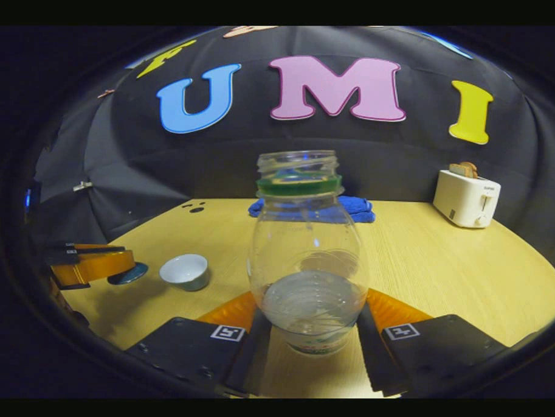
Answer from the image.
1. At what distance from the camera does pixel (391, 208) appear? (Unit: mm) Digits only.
510
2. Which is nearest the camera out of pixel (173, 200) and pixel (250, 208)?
pixel (250, 208)
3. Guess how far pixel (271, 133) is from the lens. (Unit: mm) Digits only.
540
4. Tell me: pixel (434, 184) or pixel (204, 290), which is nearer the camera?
pixel (204, 290)
